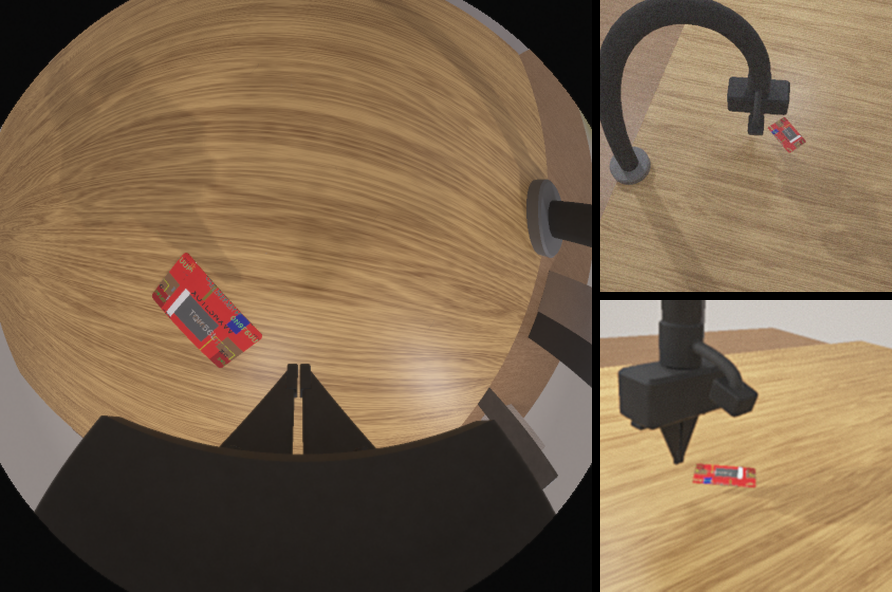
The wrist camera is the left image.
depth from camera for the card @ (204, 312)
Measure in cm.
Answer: ~15.0 centimetres.
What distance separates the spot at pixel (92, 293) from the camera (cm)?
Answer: ~14.9 centimetres.
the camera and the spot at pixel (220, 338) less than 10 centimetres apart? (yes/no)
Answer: No.
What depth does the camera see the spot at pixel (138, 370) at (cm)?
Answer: ~17.6 centimetres.
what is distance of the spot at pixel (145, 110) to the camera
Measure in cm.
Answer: ~9.5 centimetres.
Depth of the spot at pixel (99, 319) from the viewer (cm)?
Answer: ~15.8 centimetres.
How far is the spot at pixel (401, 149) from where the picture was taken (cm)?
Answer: ~11.0 centimetres.
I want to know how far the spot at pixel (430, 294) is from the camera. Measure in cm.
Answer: ~14.3 centimetres.
